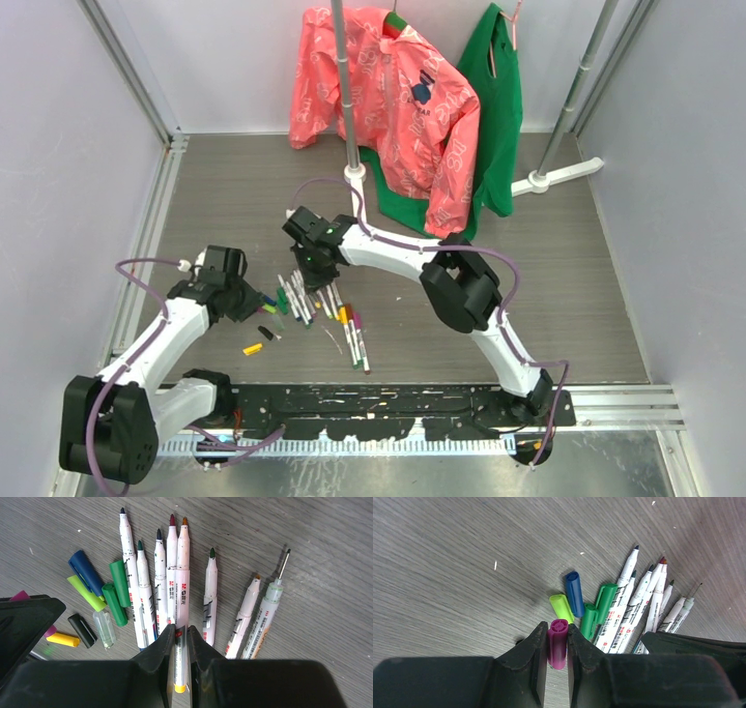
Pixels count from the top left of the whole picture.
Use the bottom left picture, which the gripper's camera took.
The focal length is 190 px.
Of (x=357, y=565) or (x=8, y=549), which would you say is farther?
(x=8, y=549)

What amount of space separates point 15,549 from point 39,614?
97mm

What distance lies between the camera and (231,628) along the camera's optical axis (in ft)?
0.519

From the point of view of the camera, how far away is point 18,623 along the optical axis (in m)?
0.135

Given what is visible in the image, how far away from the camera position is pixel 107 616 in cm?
19.2

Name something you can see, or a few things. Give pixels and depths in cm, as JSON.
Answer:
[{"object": "orange-tipped pen", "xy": [182, 576], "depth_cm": 13.5}]

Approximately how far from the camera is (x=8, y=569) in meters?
0.208

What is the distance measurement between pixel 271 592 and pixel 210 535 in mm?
55

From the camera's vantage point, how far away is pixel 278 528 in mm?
113

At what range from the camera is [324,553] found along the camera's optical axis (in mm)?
112

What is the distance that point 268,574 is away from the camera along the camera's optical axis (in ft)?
0.420

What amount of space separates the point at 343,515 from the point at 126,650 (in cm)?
21.4

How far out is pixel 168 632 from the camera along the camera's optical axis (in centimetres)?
11.9

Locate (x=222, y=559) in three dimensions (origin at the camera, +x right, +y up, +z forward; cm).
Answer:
(2.6, 3.2, 13.2)

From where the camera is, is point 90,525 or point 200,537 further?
point 90,525

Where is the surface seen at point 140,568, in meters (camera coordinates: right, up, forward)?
(-0.034, 0.028, 0.146)

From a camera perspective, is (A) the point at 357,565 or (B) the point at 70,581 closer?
(A) the point at 357,565
